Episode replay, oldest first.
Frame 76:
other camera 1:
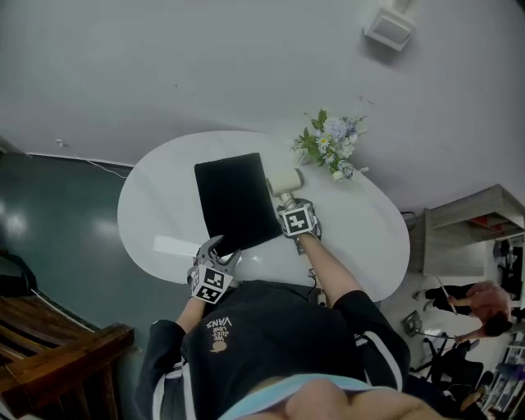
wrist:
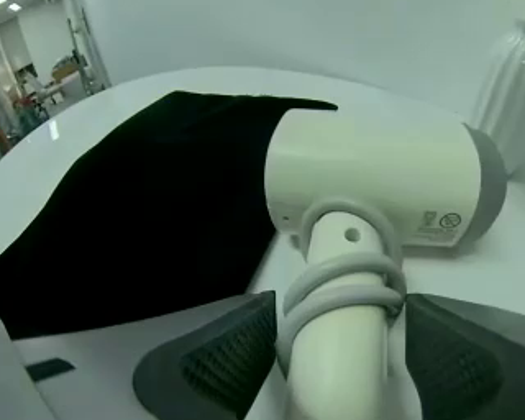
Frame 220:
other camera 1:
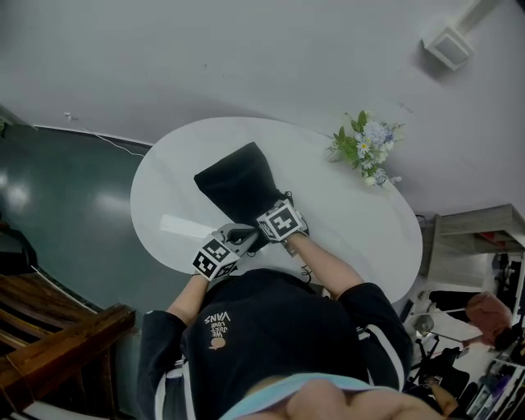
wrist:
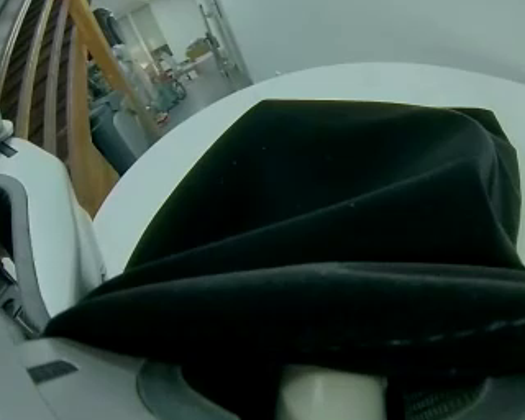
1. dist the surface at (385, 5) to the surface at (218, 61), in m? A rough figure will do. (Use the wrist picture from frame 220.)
About 3.80 meters
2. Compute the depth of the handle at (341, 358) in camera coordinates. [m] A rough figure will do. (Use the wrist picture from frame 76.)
About 0.07 meters
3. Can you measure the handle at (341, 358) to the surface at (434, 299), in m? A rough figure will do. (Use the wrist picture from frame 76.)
About 0.04 meters
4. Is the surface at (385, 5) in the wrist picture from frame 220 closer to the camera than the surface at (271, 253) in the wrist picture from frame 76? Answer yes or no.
No
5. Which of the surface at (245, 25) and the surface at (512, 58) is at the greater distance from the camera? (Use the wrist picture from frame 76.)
The surface at (245, 25)
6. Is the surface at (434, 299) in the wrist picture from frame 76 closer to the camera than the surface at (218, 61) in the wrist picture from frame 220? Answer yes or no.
Yes
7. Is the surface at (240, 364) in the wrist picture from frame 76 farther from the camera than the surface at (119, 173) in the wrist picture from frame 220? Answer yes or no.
No
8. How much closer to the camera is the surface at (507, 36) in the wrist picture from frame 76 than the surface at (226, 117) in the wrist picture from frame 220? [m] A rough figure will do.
0.33 meters
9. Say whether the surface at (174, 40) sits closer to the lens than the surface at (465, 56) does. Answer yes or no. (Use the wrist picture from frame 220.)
No
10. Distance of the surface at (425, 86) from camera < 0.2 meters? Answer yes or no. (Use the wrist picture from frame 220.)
No
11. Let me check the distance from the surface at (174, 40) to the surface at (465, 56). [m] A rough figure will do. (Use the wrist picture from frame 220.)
About 4.94 meters
